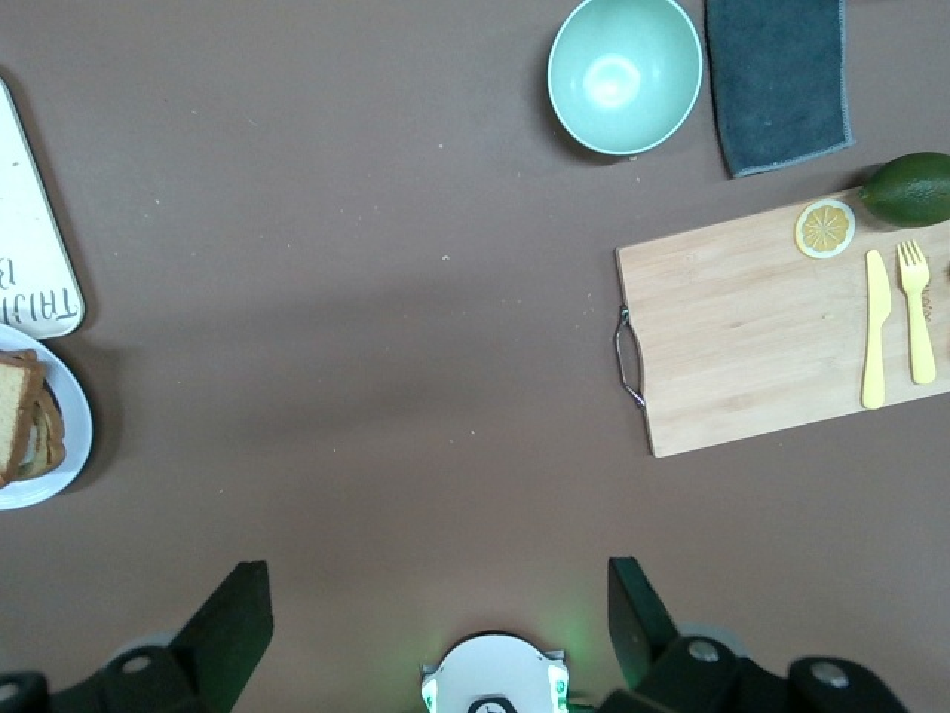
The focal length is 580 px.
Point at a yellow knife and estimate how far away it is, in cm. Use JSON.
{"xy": [879, 288], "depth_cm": 58.8}
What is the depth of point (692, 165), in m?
0.56
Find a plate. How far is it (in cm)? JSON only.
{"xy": [24, 493], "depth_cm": 61.3}
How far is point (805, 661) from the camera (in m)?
0.10
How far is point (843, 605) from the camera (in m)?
0.71
